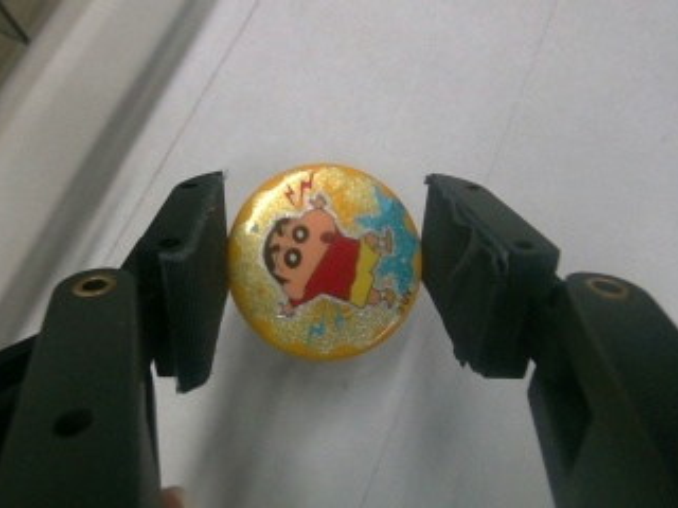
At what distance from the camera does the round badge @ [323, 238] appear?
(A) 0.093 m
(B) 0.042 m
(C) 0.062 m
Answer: A
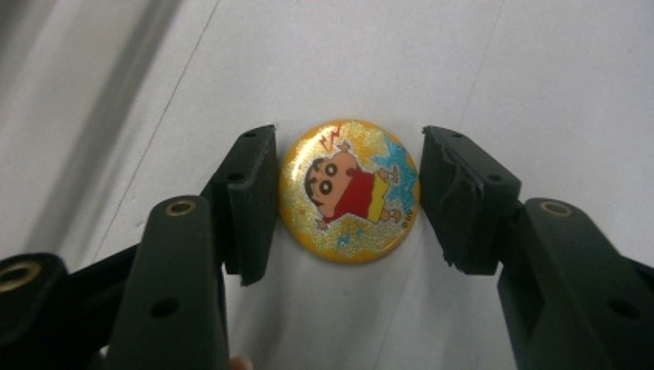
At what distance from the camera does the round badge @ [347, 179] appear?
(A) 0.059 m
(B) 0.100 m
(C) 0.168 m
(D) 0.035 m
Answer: B
